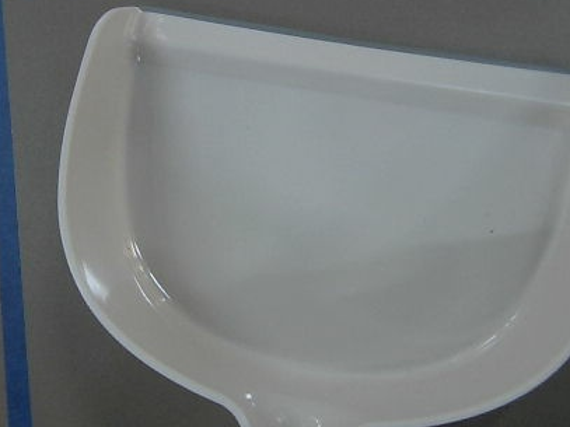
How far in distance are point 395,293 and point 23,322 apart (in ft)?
0.54

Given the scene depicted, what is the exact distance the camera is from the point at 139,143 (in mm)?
299

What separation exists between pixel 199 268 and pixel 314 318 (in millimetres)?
54

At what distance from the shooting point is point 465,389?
261 mm

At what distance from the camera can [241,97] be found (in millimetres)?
300

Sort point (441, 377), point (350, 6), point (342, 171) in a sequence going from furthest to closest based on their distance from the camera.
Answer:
point (350, 6) → point (342, 171) → point (441, 377)

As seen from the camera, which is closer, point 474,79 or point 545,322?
point 545,322

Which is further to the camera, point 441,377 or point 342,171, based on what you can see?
point 342,171

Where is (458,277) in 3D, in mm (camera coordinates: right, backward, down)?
(75, -281, 28)

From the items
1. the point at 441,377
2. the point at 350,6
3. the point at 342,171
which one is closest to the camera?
the point at 441,377

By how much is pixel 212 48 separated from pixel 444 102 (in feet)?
0.36

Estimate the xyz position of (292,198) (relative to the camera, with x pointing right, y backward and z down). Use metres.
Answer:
(0.003, -0.289, -0.007)

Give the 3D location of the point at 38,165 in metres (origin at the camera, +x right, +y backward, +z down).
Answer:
(-0.115, -0.306, -0.022)

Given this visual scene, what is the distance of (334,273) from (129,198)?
0.319 ft

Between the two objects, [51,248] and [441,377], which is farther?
[51,248]

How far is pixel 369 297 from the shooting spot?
0.28m

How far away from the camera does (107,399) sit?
0.28 metres

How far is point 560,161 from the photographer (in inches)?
11.39

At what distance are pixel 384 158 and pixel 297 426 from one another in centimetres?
11.9

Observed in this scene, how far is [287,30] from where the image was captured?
31.1 centimetres

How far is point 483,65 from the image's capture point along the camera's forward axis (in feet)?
0.98

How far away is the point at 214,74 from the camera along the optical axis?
30.2 centimetres

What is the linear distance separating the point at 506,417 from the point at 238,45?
202 millimetres
